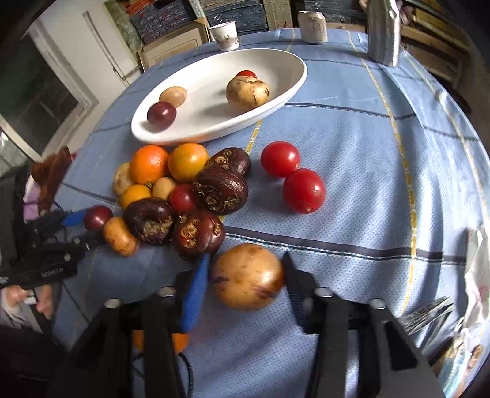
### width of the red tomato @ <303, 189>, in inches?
1.2

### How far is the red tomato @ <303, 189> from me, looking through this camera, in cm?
12.1

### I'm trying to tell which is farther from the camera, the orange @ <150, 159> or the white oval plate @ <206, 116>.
white oval plate

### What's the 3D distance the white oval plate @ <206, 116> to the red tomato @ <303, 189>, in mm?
163

